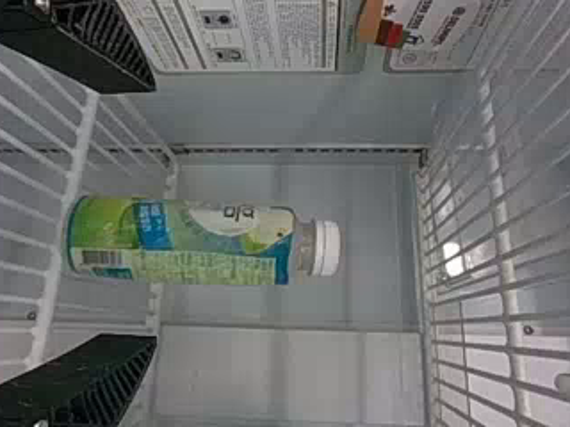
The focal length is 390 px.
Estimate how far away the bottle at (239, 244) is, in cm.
25.2
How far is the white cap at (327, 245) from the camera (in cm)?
26.7
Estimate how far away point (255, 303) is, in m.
0.412
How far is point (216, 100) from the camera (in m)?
0.342
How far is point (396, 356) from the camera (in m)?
0.375
